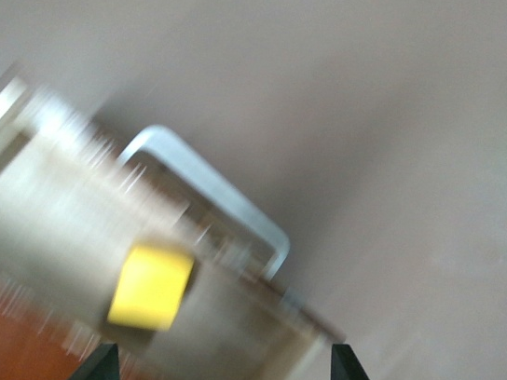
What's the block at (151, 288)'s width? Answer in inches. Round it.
Roughly 2 inches.

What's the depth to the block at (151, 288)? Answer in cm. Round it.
30 centimetres.

